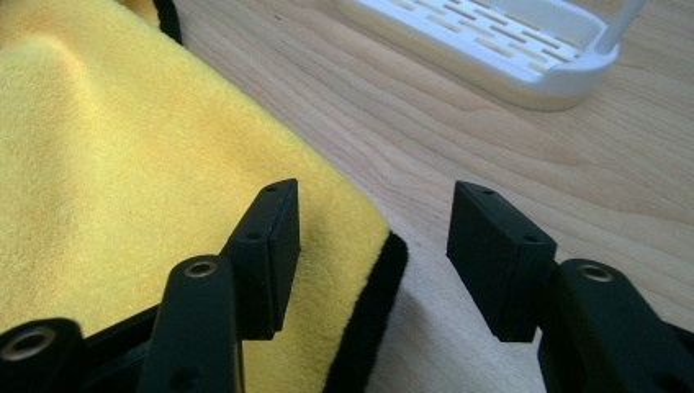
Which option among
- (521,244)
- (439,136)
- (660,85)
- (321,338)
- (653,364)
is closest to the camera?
(653,364)

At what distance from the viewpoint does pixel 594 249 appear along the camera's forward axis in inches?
5.38

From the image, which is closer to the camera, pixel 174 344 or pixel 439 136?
pixel 174 344

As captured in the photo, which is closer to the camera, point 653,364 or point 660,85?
point 653,364

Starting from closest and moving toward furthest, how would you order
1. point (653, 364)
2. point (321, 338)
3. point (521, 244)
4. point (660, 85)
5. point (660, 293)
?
point (653, 364)
point (521, 244)
point (321, 338)
point (660, 293)
point (660, 85)

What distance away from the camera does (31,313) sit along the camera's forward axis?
0.097 meters

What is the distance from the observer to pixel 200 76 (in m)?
0.158

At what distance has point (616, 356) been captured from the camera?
49 mm

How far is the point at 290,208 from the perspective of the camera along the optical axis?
0.091 metres

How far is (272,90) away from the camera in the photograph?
180 millimetres

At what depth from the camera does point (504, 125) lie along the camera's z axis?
174 millimetres

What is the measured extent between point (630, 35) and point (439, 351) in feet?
0.803

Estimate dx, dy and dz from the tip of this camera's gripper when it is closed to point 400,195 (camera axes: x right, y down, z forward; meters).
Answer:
(0.013, -0.007, 0.034)

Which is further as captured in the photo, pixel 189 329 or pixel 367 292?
pixel 367 292

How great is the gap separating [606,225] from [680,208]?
37 millimetres

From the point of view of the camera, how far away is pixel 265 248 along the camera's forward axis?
70 mm

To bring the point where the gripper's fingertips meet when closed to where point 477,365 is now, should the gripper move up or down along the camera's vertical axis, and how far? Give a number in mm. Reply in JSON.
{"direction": "down", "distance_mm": 47}

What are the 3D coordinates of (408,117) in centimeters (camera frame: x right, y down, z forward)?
(3.0, -3.8, 17.3)

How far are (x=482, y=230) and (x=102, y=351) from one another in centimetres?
8.0

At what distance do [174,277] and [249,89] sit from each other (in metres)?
0.135

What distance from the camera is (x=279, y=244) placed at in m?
0.077

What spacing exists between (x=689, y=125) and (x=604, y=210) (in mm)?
86

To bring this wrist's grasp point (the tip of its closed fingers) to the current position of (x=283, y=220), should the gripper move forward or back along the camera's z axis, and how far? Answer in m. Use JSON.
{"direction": "back", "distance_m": 0.031}

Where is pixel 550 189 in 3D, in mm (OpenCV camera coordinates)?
(88, -3, 152)

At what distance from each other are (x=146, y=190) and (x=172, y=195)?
0.43 inches

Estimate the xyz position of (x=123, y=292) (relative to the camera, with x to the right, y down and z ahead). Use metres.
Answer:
(-0.063, 0.027, 0.101)

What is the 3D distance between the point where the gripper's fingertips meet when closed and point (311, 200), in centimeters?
2.5
